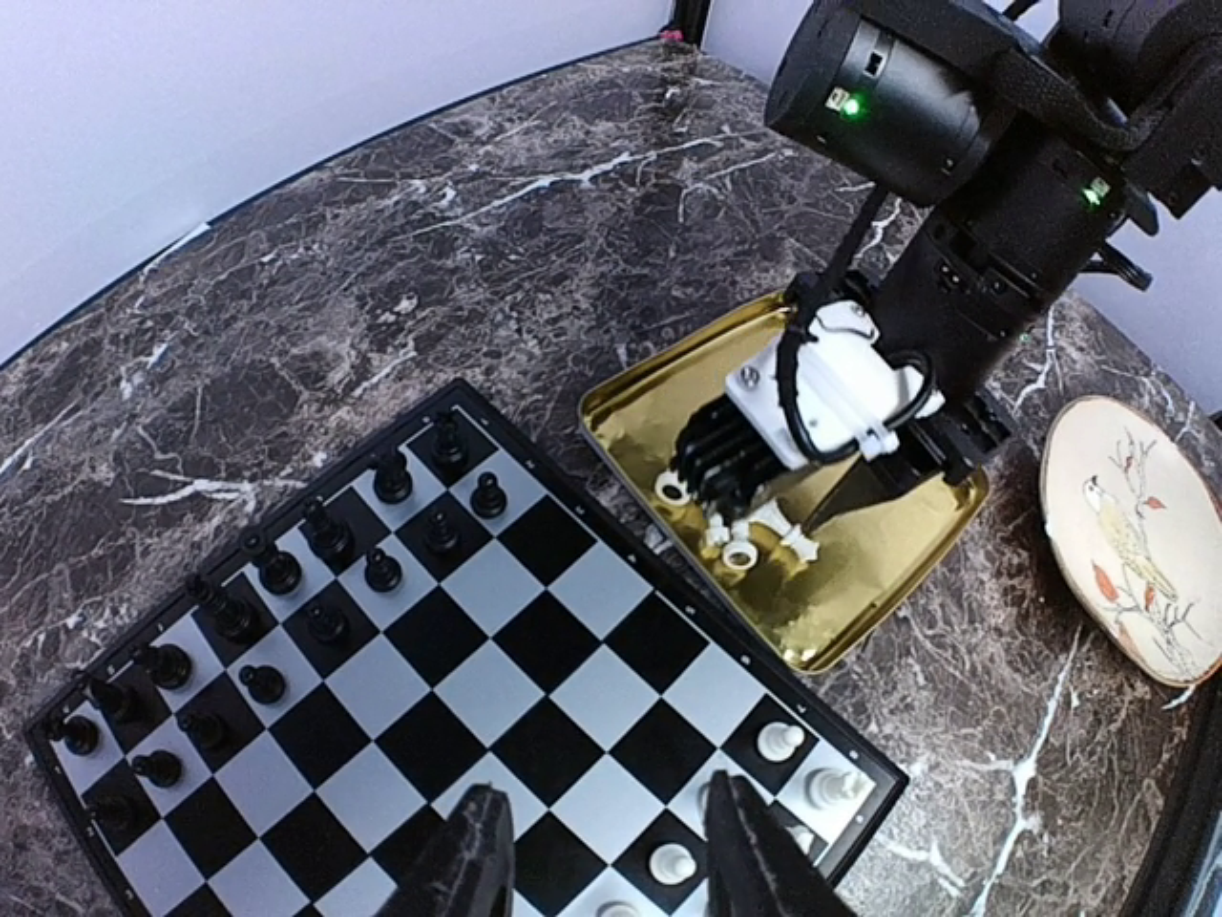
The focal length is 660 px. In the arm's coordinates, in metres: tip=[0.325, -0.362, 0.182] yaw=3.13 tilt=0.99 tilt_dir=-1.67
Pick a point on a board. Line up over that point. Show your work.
Board: pixel (541, 663)
Spot straight below the gripper: (557, 823)
Offset right in the picture ~ -0.007 m
Offset up in the picture ~ 0.063 m
Picture right, in the arm's axes = (cos(yaw), sin(yaw)) = (cos(3.13), sin(3.13)) = (-1.000, 0.012)
Picture up, in the arm's axes = (-sin(yaw), cos(yaw)) = (-0.012, -1.000)
Move = offset right * picture right + offset up * picture up = -0.007 * (-1.000, 0.012) + 0.063 * (-0.012, -1.000) = (0.006, -0.063) m
Target = tip + move = (0.325, -0.362) + (0.006, -0.063) = (0.331, -0.425) m
Length of the move = sqrt(0.006**2 + (-0.063)**2) = 0.063 m
Lined up before the move (within 0.02 m)? 0.063 >= 0.02, so no
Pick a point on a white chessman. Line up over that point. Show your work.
White chessman: pixel (829, 788)
Spot straight below the gripper: (557, 823)
Offset right in the picture ~ 0.108 m
Offset up in the picture ~ 0.007 m
Picture right, in the arm's axes = (cos(yaw), sin(yaw)) = (cos(3.13), sin(3.13)) = (-1.000, 0.012)
Picture up, in the arm's axes = (-sin(yaw), cos(yaw)) = (-0.012, -1.000)
Move = offset right * picture right + offset up * picture up = 0.108 * (-1.000, 0.012) + 0.007 * (-0.012, -1.000) = (-0.108, -0.006) m
Target = tip + move = (0.325, -0.362) + (-0.108, -0.006) = (0.217, -0.368) m
Length of the move = sqrt((-0.108)**2 + (-0.006)**2) = 0.108 m
Lined up before the move (within 0.02 m)? 0.108 >= 0.02, so no
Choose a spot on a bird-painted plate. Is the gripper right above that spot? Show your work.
Bird-painted plate: pixel (1131, 511)
Spot straight below the gripper: (557, 823)
Offset right in the picture ~ 0.368 m
Offset up in the picture ~ 0.141 m
Picture right, in the arm's axes = (cos(yaw), sin(yaw)) = (cos(3.13), sin(3.13)) = (-1.000, 0.012)
Picture up, in the arm's axes = (-sin(yaw), cos(yaw)) = (-0.012, -1.000)
Move = offset right * picture right + offset up * picture up = 0.368 * (-1.000, 0.012) + 0.141 * (-0.012, -1.000) = (-0.370, -0.137) m
Target = tip + move = (0.325, -0.362) + (-0.370, -0.137) = (-0.045, -0.499) m
Length of the move = sqrt((-0.370)**2 + (-0.137)**2) = 0.395 m
Lined up (within 0.02 m)? 0.395 >= 0.02, so no
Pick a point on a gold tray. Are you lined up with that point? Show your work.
Gold tray: pixel (812, 610)
Spot straight below the gripper: (557, 823)
Offset right in the picture ~ 0.118 m
Offset up in the picture ~ 0.091 m
Picture right, in the arm's axes = (cos(yaw), sin(yaw)) = (cos(3.13), sin(3.13)) = (-1.000, 0.012)
Picture up, in the arm's axes = (-sin(yaw), cos(yaw)) = (-0.012, -1.000)
Move = offset right * picture right + offset up * picture up = 0.118 * (-1.000, 0.012) + 0.091 * (-0.012, -1.000) = (-0.119, -0.090) m
Target = tip + move = (0.325, -0.362) + (-0.119, -0.090) = (0.206, -0.452) m
Length of the move = sqrt((-0.119)**2 + (-0.090)**2) = 0.149 m
Lined up (within 0.02 m)? 0.149 >= 0.02, so no
